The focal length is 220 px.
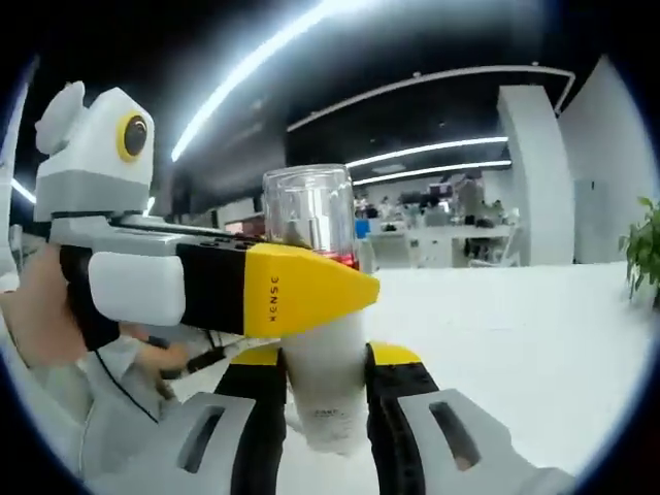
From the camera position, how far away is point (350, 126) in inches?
136.56

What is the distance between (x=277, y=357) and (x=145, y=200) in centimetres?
12.2

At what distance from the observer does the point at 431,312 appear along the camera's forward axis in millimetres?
626

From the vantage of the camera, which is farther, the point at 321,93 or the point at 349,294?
the point at 321,93

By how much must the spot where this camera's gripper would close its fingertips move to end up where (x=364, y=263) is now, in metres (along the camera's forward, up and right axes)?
(2.597, -0.132, 0.472)

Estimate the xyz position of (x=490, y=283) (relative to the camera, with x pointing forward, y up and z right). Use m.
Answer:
(0.717, -0.144, 0.685)

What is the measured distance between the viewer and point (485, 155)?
155.12 inches

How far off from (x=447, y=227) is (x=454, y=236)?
99.3cm

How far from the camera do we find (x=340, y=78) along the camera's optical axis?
216.0 cm

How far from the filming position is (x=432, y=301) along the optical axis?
2.310 feet

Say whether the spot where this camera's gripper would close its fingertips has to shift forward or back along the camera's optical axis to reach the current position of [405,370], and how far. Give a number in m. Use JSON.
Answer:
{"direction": "back", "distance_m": 0.053}

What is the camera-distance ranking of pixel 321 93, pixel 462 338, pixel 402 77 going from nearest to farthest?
pixel 462 338 → pixel 402 77 → pixel 321 93

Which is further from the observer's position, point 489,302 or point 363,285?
point 489,302

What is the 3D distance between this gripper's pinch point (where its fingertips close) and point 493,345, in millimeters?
488

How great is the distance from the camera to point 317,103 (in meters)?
2.649

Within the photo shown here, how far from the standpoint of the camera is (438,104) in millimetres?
2622

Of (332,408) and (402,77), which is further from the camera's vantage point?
(402,77)

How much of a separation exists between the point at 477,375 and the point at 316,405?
1.374ft

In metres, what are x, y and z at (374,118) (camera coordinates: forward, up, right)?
(3.197, 2.232, 0.832)

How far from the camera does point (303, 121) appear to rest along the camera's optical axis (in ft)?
10.129

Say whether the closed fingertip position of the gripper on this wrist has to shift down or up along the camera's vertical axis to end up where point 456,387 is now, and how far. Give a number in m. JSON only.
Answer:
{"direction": "down", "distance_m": 0.208}

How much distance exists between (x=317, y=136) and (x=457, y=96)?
2.657 metres

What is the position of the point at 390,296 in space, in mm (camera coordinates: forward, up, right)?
(837, -192, 257)

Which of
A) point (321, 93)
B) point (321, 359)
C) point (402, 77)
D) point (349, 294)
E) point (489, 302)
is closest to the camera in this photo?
point (349, 294)

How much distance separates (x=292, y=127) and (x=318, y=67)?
140.3cm

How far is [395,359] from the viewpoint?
0.084 metres

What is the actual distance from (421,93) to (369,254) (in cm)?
255.4
